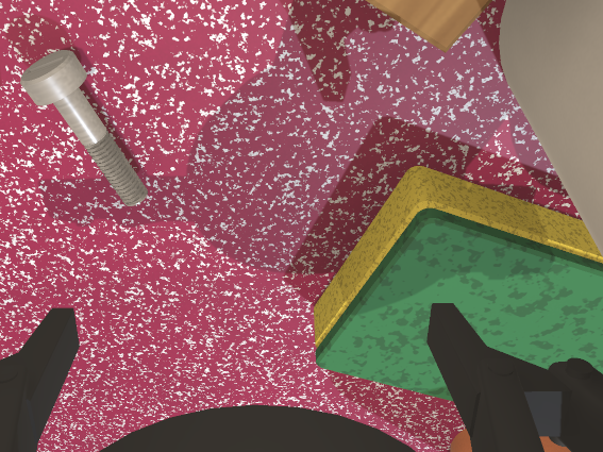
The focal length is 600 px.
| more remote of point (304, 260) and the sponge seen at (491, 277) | point (304, 260) |
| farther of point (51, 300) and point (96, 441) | point (96, 441) |
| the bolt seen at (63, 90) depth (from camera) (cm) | 14 |
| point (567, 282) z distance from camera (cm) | 17 |
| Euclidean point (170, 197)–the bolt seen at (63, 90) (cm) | 5 |
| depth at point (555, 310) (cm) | 18 |
